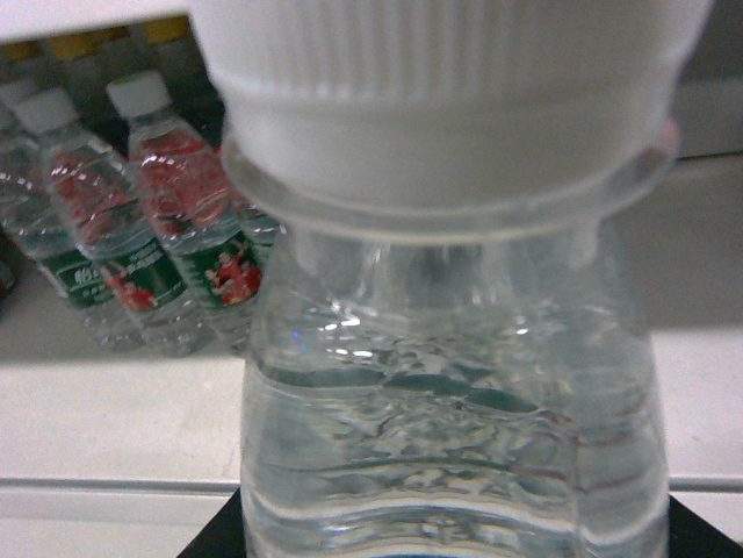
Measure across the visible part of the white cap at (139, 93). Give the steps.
Physical size ~ 3.2 cm
Endpoints: (113, 103), (165, 85)
Size in the image = sqrt((165 - 113)**2 + (103 - 85)**2) = 55 px
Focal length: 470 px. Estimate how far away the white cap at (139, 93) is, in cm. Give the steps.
Distance from the camera = focal length * physical size / size in the image = 470 * 3.2 / 55 = 27.3 cm
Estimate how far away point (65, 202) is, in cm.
31.5
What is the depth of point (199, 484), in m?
0.315
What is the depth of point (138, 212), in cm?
33.0
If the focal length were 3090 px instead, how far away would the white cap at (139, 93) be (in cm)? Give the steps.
Distance from the camera = focal length * physical size / size in the image = 3090 * 3.2 / 55 = 179.8 cm
